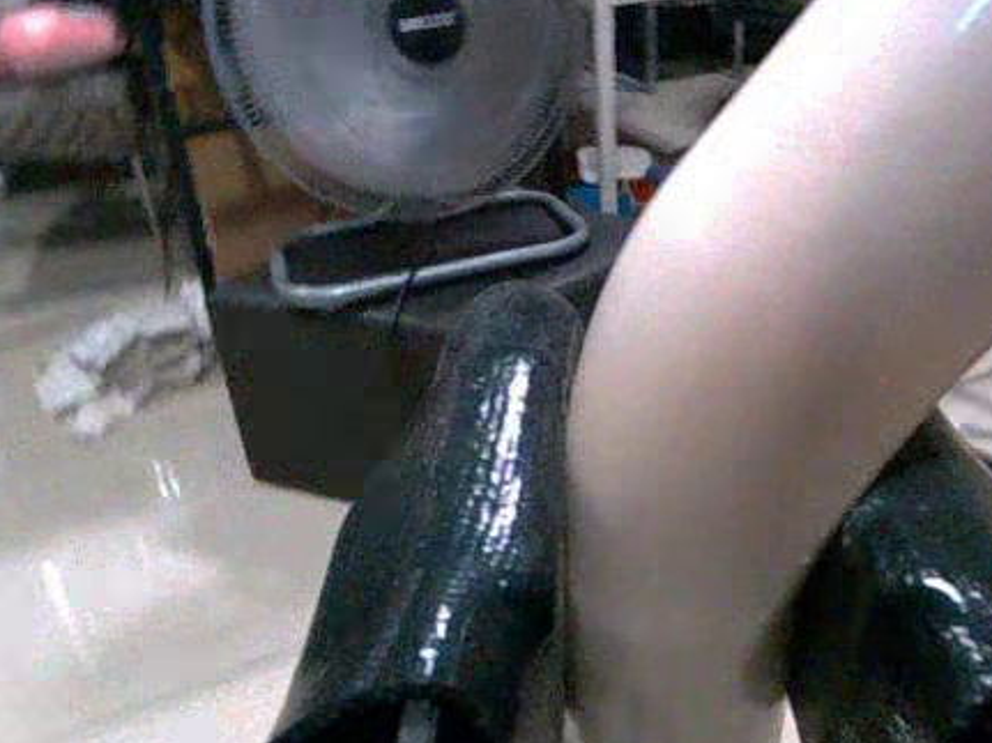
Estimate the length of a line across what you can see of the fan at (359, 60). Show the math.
Real size ≈ 39.4 cm
Edges: (223, 90), (571, 14)
Size in pixels = sqrt((571 - 223)^2 + (90 - 14)^2) = 356 px
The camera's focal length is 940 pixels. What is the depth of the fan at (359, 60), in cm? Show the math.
Distance from the camera = focal length * real size / size in pixels = 940 * 39.4 / 356 = 104.0 cm
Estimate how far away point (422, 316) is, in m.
1.012
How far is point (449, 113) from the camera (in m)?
1.036
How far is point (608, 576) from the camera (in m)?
0.066
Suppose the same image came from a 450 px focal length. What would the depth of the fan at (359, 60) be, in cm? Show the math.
Distance from the camera = focal length * real size / size in pixels = 450 * 39.4 / 356 = 49.8 cm
